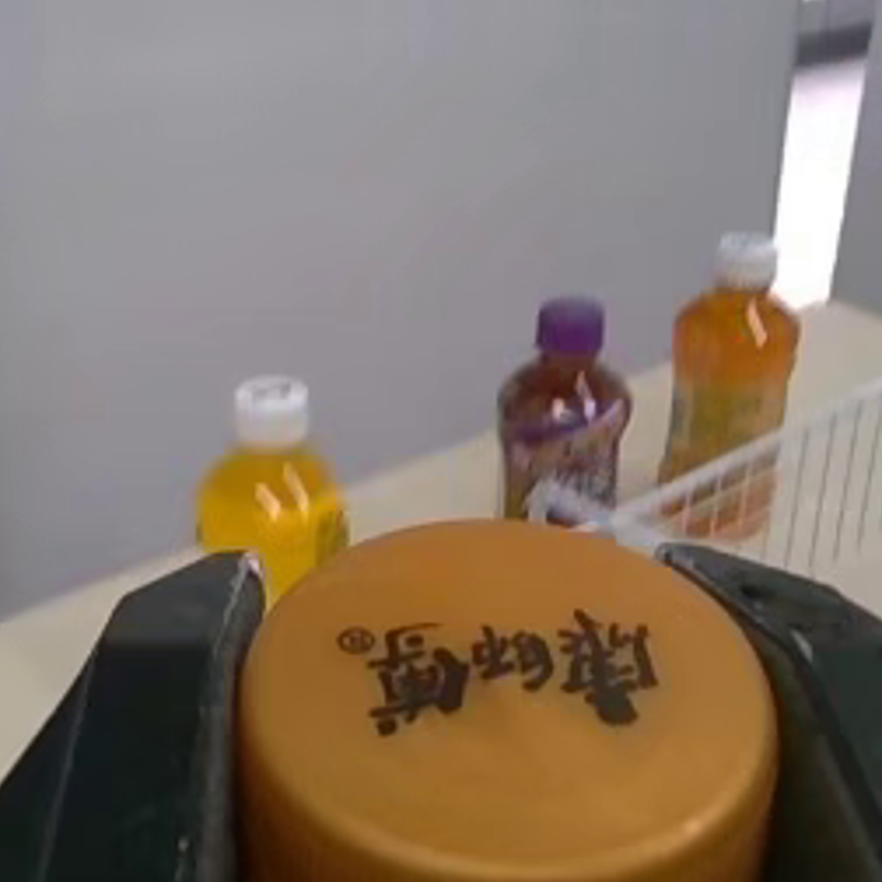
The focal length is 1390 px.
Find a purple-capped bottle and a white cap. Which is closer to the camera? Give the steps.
Purple-capped bottle: at (565, 404), depth ≈ 59.9 cm
White cap: at (271, 404), depth ≈ 52.4 cm
Depths: 52.4 < 59.9
Closer: white cap
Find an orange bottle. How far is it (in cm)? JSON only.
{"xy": [736, 334], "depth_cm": 66.5}
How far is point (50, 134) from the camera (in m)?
0.751
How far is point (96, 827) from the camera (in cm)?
6.3
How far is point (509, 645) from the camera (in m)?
0.078
